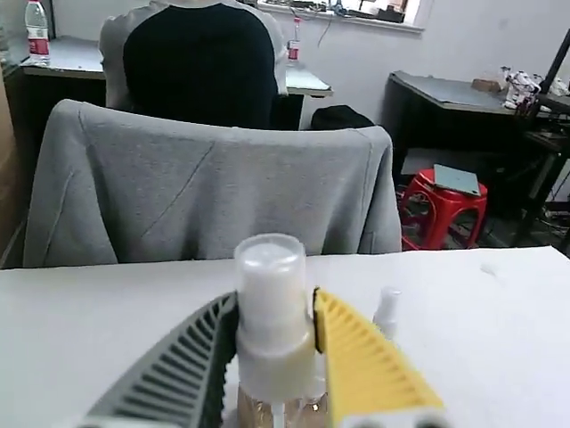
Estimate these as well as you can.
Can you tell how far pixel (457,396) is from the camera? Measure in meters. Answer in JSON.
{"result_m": 0.413}
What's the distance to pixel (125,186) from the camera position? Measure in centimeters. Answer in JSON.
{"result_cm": 50.7}
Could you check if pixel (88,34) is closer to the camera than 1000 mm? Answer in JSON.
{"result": false}
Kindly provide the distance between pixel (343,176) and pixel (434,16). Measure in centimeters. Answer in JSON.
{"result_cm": 187.2}
